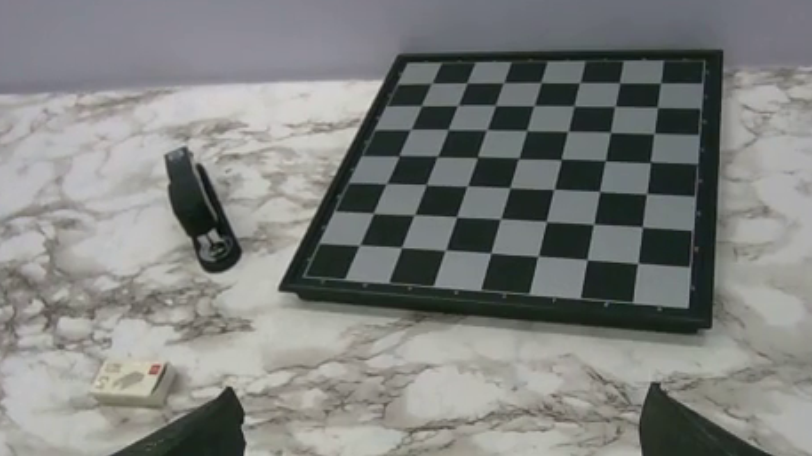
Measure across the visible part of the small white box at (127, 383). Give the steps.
Actual span: about 5.6 cm
Edge pixels: (93, 382), (169, 385)
Apparent span = sqrt((169 - 93)^2 + (385 - 382)^2) = 76 px
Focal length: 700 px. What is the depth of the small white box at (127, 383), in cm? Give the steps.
Distance from the camera = focal length * actual span / apparent span = 700 * 5.6 / 76 = 51.6 cm
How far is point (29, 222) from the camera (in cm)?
67.9
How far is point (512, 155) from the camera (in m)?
0.585
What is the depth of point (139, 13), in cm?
73.1
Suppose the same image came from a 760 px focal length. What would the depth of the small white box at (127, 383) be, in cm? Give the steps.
Distance from the camera = focal length * actual span / apparent span = 760 * 5.6 / 76 = 56.0 cm
